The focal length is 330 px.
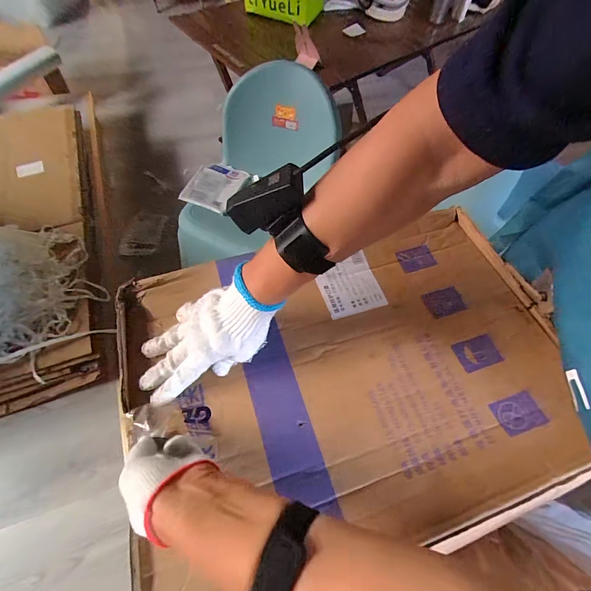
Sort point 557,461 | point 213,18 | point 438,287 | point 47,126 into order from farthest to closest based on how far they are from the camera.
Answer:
point 47,126 → point 213,18 → point 438,287 → point 557,461

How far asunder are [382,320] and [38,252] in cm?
80.3

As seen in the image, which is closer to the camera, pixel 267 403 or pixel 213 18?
pixel 267 403

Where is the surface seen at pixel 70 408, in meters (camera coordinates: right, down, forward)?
(-0.506, 0.253, 0.732)

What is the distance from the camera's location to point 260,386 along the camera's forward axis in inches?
16.12

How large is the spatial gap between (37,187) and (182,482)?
155.7 centimetres

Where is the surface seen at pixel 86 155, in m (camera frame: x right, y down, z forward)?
(-0.708, -0.472, 1.100)

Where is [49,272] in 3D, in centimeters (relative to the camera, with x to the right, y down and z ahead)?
(-56.7, -5.3, 75.0)

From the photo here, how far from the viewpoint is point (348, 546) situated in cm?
19.2

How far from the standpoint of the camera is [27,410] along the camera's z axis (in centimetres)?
72.2

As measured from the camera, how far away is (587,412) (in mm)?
245

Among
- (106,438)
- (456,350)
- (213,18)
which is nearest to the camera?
(456,350)

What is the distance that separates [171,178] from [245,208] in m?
1.19

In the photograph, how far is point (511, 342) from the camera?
0.45 metres

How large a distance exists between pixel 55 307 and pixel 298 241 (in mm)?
697

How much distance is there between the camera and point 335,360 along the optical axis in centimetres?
43.3

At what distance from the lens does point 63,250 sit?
0.81m

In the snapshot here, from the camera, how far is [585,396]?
0.806 ft

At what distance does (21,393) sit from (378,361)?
2.513 ft

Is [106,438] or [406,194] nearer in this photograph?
[406,194]

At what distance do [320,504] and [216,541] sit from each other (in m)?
0.17

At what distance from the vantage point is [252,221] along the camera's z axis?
0.29 metres
